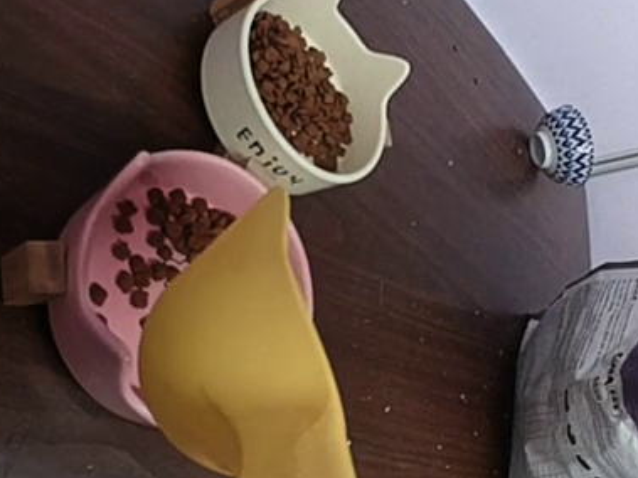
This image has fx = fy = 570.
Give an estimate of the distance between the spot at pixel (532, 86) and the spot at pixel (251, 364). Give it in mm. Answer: 901 mm
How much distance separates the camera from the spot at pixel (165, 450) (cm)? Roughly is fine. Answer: 27 cm
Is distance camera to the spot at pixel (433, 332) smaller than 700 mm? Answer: yep
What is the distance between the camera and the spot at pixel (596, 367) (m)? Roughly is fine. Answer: 0.40 m
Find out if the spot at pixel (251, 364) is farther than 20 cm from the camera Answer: nope
